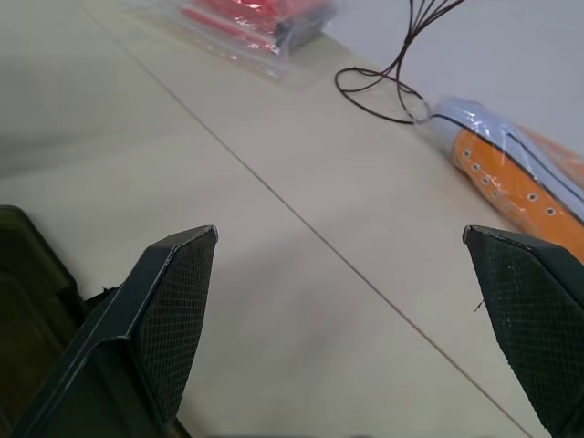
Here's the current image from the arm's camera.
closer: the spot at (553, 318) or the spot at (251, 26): spot at (553, 318)
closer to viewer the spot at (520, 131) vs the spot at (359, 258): spot at (359, 258)
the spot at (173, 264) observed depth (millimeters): 73
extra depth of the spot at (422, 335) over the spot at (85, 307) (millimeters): 53
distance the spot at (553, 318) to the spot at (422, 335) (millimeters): 214
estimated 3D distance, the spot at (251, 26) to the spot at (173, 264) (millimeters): 531
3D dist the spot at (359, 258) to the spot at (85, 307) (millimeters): 202
